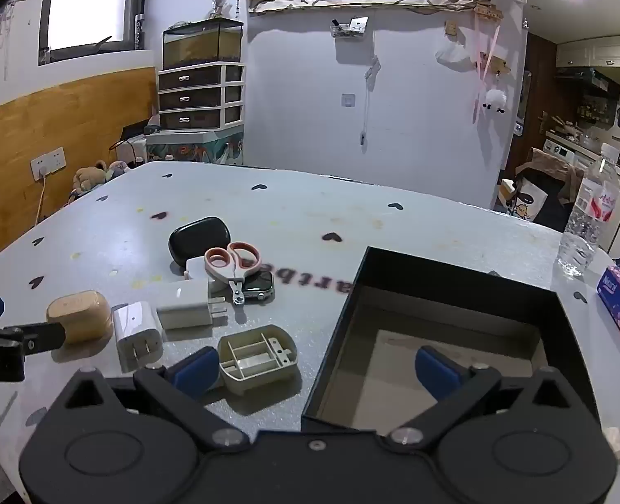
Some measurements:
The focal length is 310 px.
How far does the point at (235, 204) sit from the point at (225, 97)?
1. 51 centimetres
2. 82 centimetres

2

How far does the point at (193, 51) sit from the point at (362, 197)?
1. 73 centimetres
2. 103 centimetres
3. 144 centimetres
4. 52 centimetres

2

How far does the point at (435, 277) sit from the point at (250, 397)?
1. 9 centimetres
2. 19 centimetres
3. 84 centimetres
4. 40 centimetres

2

